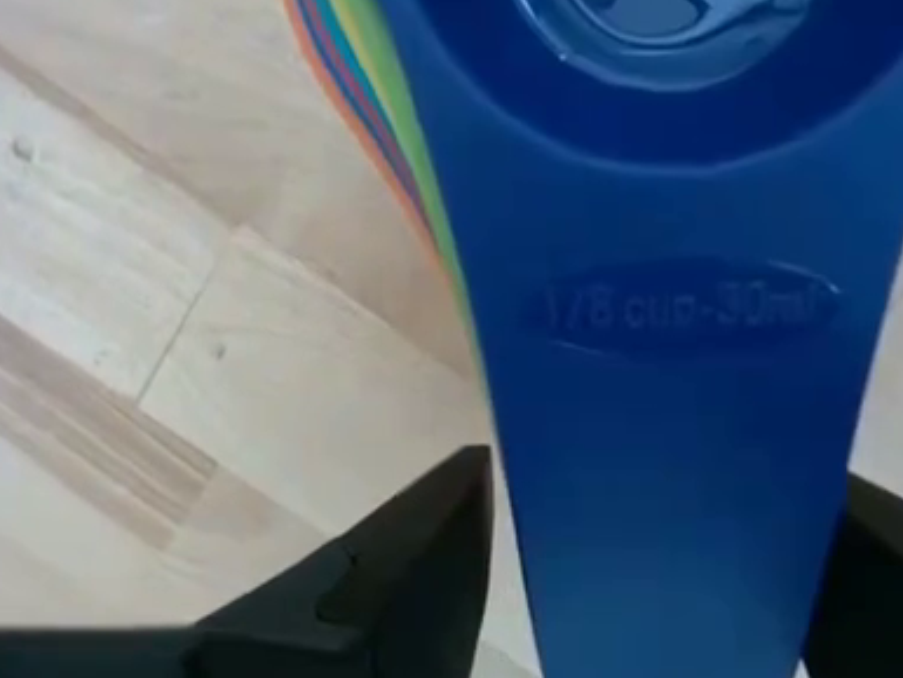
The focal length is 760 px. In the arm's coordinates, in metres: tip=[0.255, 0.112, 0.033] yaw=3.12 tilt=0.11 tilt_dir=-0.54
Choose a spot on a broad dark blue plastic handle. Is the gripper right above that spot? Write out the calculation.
Broad dark blue plastic handle: at (679, 221)
Where the gripper would land: (623, 474)
Gap right in the picture: about 0.004 m
Gap up in the picture: about 0.041 m
Picture right, in the arm's axes = (cos(yaw), sin(yaw)) = (cos(3.12), sin(3.12)) = (-1.000, 0.022)
Picture up, in the arm's axes = (-sin(yaw), cos(yaw)) = (-0.022, -1.000)
Move = gap right * picture right + gap up * picture up = 0.004 * (-1.000, 0.022) + 0.041 * (-0.022, -1.000) = (-0.005, -0.041) m
New position = tip + move = (0.255, 0.112) + (-0.005, -0.041) = (0.250, 0.071) m
Length of the move = sqrt((-0.005)^2 + (-0.041)^2) = 0.041 m
Lined up (within 0.02 m)? 0.041 >= 0.02, so no
